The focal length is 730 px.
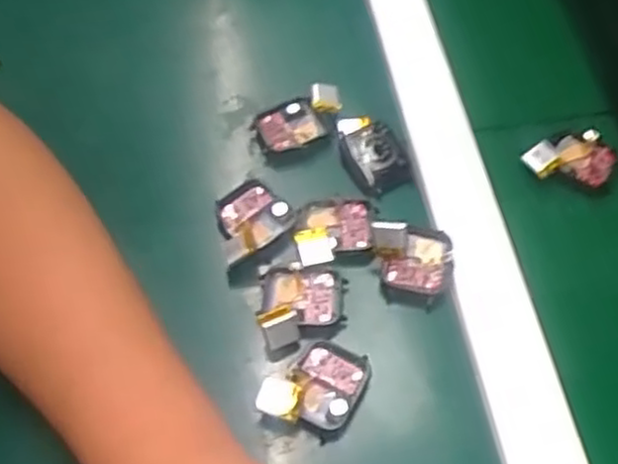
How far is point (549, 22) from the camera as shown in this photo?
69.9 centimetres

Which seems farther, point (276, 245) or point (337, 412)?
point (276, 245)

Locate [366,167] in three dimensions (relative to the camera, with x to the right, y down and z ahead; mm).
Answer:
(35, -40, 446)

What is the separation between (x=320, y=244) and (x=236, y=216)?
57 millimetres

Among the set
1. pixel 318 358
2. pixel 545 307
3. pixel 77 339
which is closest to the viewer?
pixel 77 339

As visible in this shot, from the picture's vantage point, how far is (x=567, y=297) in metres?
0.47

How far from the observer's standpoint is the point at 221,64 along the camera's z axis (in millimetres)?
508

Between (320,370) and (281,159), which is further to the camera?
(281,159)

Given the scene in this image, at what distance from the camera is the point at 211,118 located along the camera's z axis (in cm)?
48.5

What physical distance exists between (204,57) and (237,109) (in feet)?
0.21

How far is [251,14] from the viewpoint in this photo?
69.5cm

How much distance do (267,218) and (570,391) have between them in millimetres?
235

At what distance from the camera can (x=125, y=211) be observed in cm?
46.0

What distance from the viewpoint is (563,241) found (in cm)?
45.9

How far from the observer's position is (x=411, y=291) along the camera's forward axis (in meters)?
0.41

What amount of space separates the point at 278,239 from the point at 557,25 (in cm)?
43.6

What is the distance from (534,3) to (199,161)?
15.52 inches

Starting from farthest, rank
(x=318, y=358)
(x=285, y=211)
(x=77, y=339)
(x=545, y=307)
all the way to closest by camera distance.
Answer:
1. (x=545, y=307)
2. (x=285, y=211)
3. (x=318, y=358)
4. (x=77, y=339)

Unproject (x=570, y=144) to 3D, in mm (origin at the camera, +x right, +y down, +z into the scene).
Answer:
(167, -56, 460)

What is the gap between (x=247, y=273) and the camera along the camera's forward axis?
1.367 feet

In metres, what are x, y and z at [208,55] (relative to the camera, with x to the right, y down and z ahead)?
(-0.071, -0.125, 0.519)

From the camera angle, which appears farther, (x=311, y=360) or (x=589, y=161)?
(x=589, y=161)
